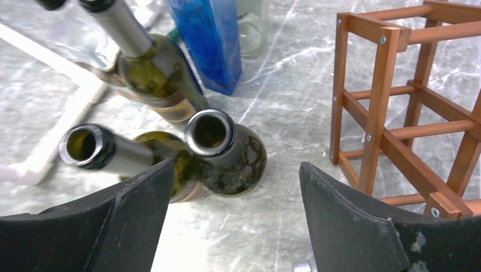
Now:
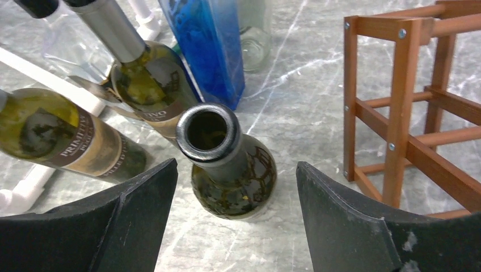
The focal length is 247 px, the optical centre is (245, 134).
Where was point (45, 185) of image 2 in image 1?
[54, 160]
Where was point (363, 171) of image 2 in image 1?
[347, 156]
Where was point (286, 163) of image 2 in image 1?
[278, 146]
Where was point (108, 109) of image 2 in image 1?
[110, 90]
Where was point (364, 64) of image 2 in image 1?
[356, 54]
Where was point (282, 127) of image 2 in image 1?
[275, 112]
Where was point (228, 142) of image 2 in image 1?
[227, 142]
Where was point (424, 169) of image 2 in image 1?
[393, 159]
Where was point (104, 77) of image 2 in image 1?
[110, 65]
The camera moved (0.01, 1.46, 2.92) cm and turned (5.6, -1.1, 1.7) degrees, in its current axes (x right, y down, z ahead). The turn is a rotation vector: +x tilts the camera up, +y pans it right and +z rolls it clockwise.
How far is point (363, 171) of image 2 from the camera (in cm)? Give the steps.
Match in image 1: (347, 156)
Lens distortion: small
Without the rotation = (347, 156) rotated by (-5.6, 1.1, -1.7) degrees = (355, 178)
Disparity in x = 355 - 363 = -8 px, too small to triangulate
Estimated depth ≈ 36.8 cm
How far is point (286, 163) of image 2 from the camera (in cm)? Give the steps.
Match in image 1: (278, 146)
Lens distortion: small
Without the rotation = (278, 146) rotated by (-5.6, 1.1, -1.7) degrees = (284, 169)
Disparity in y = 169 - 163 = 6 px, too small to triangulate
Estimated depth ≈ 39.7 cm
